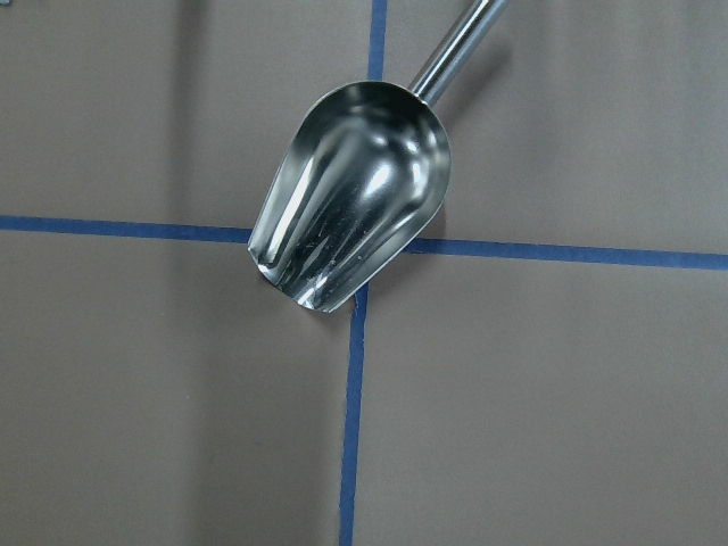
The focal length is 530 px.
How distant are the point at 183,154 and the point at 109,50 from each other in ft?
0.297

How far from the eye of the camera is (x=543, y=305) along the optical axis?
343 mm

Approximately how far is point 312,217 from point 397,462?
0.169 metres

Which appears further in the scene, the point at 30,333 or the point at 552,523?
the point at 30,333

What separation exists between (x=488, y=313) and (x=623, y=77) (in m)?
0.177

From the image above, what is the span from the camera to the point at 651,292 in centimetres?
33.9

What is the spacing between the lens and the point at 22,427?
1.184ft

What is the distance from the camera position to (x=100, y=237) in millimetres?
361

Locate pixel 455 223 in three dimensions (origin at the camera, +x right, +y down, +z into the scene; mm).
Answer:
(59, -32, 347)

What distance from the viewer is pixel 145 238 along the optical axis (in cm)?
35.9

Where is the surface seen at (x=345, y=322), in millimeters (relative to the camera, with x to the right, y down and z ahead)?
(-13, 34, 350)

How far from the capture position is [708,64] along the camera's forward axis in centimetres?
34.0

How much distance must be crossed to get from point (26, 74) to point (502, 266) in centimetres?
35.4

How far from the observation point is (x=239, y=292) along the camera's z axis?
35.5 centimetres

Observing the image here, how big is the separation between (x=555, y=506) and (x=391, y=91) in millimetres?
280

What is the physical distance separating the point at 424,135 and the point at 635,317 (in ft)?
0.588

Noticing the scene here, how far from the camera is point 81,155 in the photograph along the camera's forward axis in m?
0.363

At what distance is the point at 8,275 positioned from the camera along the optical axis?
36.4 centimetres

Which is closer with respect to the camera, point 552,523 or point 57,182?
point 552,523

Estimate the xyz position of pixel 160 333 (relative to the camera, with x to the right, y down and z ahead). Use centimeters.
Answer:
(-13.9, 4.2, 35.7)

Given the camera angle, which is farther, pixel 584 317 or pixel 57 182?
pixel 57 182
